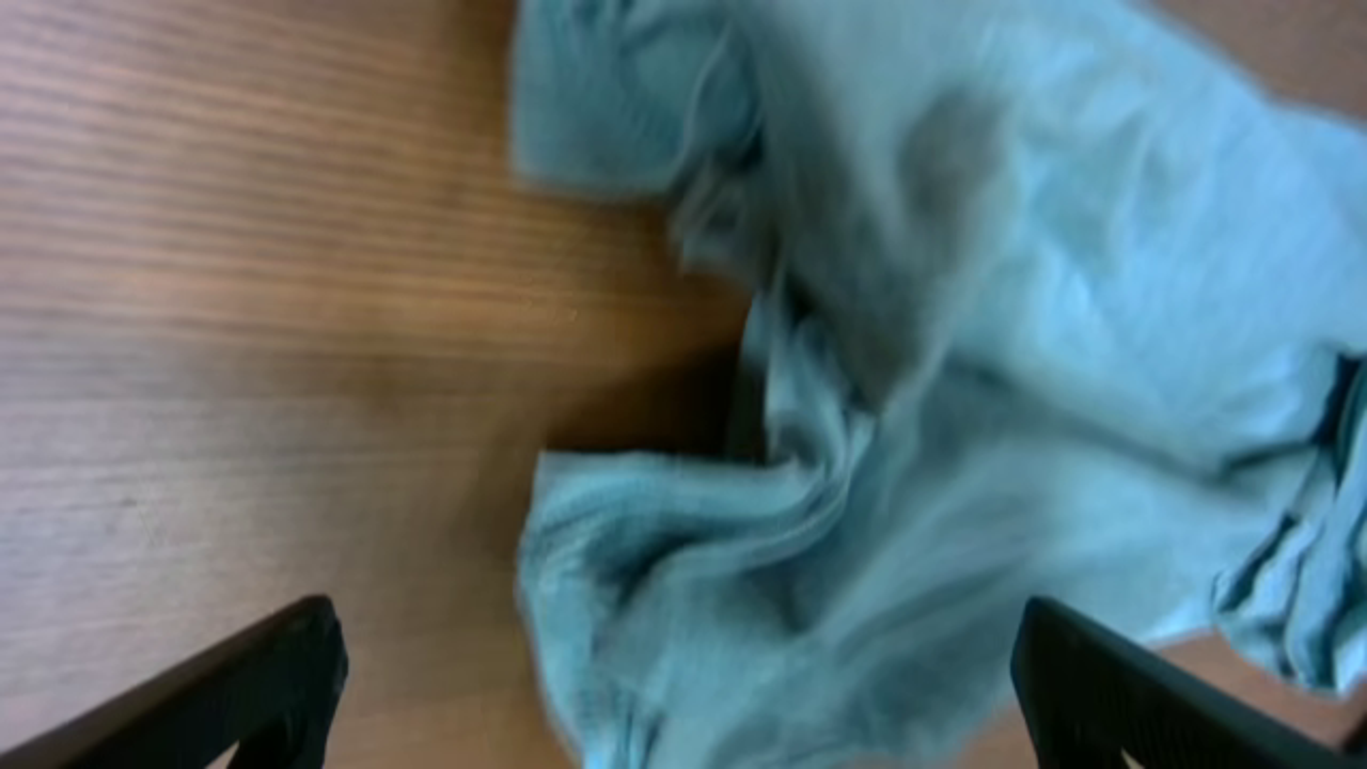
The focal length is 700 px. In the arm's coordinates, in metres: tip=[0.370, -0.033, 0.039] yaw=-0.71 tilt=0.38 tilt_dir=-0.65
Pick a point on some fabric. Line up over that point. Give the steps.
Fabric: at (1036, 231)
Going straight down, the gripper lands at: (604, 489)
Error right in the image ≈ 0.095 m
Error up in the image ≈ 0.040 m
Image right, in the arm's axes = (cos(yaw), sin(yaw)) = (cos(-0.71), sin(-0.71)) = (0.758, -0.652)
Image up, in the arm's axes = (-sin(yaw), cos(yaw)) = (0.652, 0.758)
Move = error right · image right + error up · image up = 0.095 · (0.758, -0.652) + 0.040 · (0.652, 0.758) = (0.098, -0.032) m
Target = tip + move = (0.370, -0.033) + (0.098, -0.032) = (0.468, -0.065) m
Distance to move = √(0.098² + (-0.032)²) = 0.103 m
Lined up before the move (within 0.02 m)? 0.103 ≥ 0.02, so no
